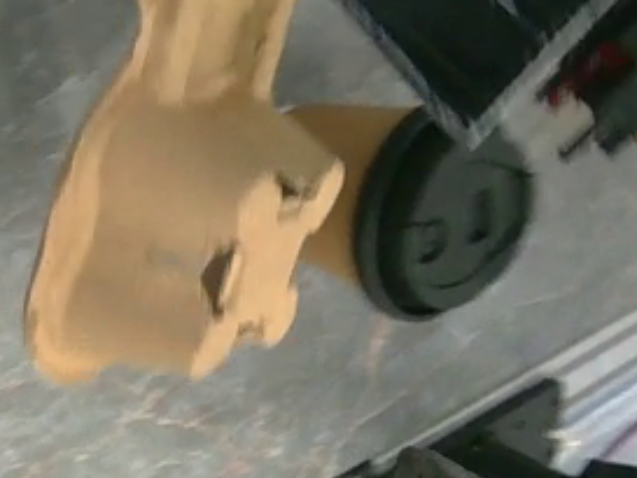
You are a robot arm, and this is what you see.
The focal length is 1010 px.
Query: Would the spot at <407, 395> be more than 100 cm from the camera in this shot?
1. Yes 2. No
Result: 2. No
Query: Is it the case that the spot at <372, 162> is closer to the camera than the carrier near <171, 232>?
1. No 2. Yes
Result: 1. No
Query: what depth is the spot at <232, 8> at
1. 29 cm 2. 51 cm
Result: 1. 29 cm
